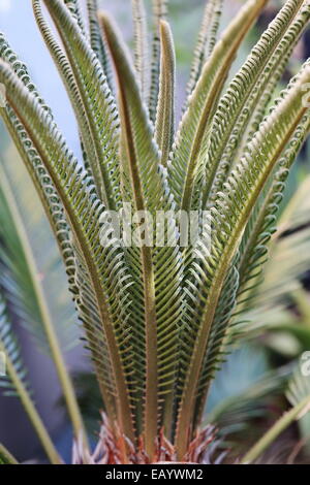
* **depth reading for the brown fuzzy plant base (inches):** 31.6
